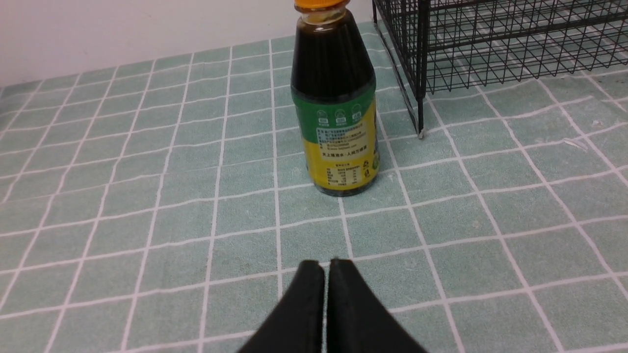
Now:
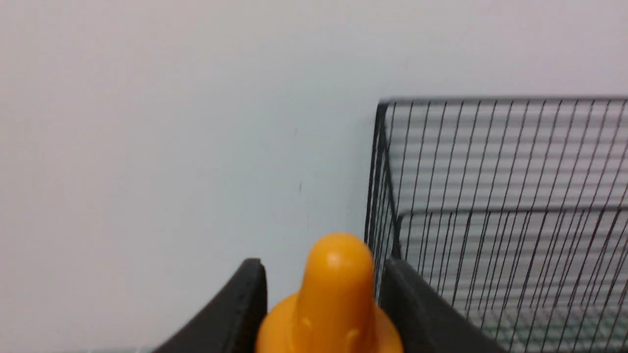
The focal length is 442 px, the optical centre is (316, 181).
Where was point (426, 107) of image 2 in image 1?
out of view
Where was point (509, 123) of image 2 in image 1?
out of view
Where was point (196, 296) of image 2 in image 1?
out of view
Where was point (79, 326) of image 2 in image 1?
[149, 31]
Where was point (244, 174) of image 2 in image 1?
out of view
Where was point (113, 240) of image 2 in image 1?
out of view
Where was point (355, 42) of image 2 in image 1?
out of view
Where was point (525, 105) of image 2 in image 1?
out of view
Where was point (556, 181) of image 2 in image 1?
out of view
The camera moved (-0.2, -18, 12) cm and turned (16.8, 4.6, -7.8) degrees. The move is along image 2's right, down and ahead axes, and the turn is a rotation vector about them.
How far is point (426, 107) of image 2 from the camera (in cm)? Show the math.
Same point in image 1: out of view, so can't triangulate
Depth by eye: about 34.9 cm
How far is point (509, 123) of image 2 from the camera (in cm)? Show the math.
Same point in image 1: out of view, so can't triangulate
Depth by eye: about 36.3 cm
